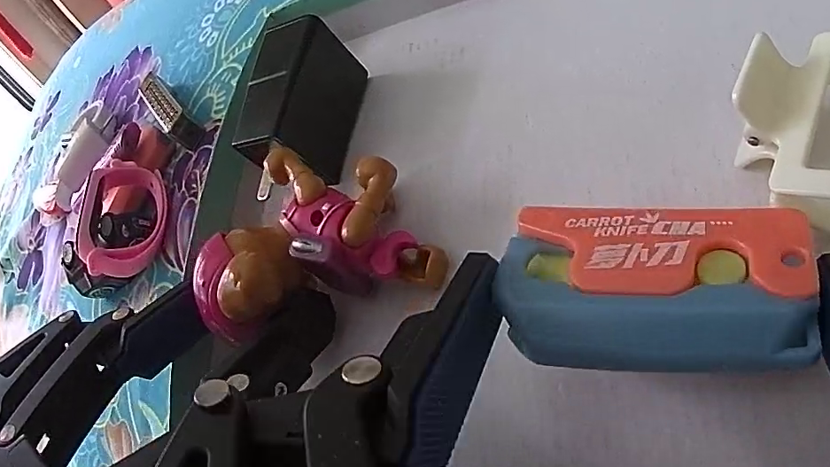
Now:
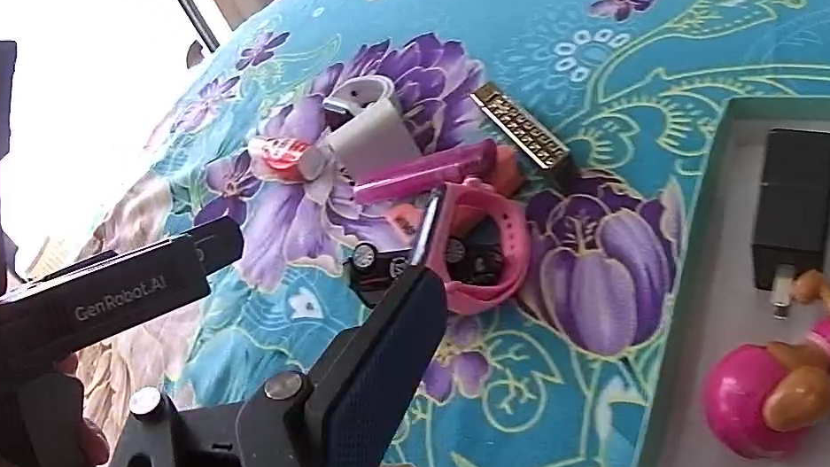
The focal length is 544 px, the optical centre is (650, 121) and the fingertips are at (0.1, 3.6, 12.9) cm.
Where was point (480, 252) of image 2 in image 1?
[125, 221]
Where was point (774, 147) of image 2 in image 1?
[265, 48]
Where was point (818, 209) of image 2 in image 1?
[279, 93]
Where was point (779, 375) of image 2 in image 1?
[225, 262]
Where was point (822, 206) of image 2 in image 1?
[283, 89]
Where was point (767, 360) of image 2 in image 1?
[223, 249]
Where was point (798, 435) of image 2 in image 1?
[262, 322]
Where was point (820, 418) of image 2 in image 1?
[262, 304]
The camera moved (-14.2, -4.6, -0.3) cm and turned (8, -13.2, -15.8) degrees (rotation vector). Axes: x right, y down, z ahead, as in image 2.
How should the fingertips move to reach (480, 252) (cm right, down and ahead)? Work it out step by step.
Match in image 1: (125, 221)
Lens distortion: too large to triangulate
Estimated depth ≈ 21.3 cm
Right of the camera ≈ -7.1 cm
Down from the camera ≈ 5.4 cm
From the fingertips = (right, down, depth) - fingertips = (-7.1, 5.4, 21.3) - (0.1, 3.6, 12.9) = (-7.2, 1.8, 8.4) cm
Between the fingers? no
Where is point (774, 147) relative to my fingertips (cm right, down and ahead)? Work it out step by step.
Match in image 1: (265, 48)
Lens distortion: too large to triangulate
Estimated depth ≈ 20.3 cm
Right of the camera = (x - centre x) * depth / focal length = (774 - 650) * 20.3 / 544 = 4.6 cm
Down from the camera = (y - centre y) * depth / focal length = (147 - 121) * 20.3 / 544 = 1.0 cm
From the fingertips = (right, down, depth) - fingertips = (4.6, 1.0, 20.3) - (0.1, 3.6, 12.9) = (4.5, -2.6, 7.4) cm
Between the fingers? no
